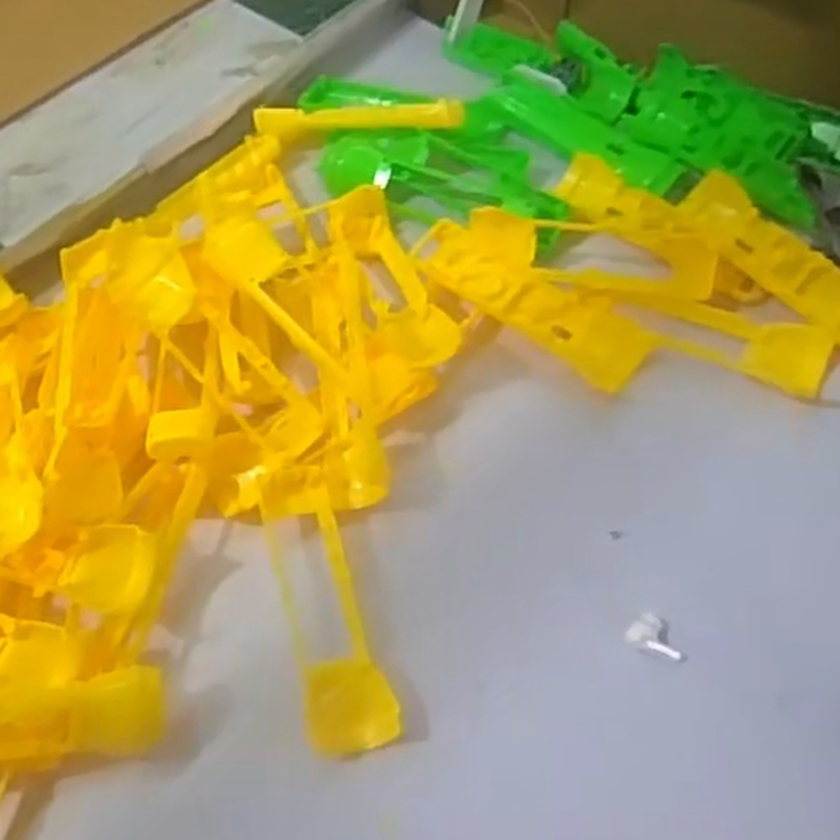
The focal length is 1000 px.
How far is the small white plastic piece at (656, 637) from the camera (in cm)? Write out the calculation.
Edge pixels: (624, 634), (684, 655)
True size ≈ 3.5 cm
Size in pixels = √((684 - 624)² + (655 - 634)²) = 64 px
Depth = focal length × true size / size in pixels = 1000 × 3.5 / 64 = 54.7 cm
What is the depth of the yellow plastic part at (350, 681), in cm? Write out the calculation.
Edge pixels: (266, 482), (334, 757)
True size ≈ 16.2 cm
Size in pixels = √((334 - 266)² + (757 - 482)²) = 283 px
Depth = focal length × true size / size in pixels = 1000 × 16.2 / 283 = 57.2 cm
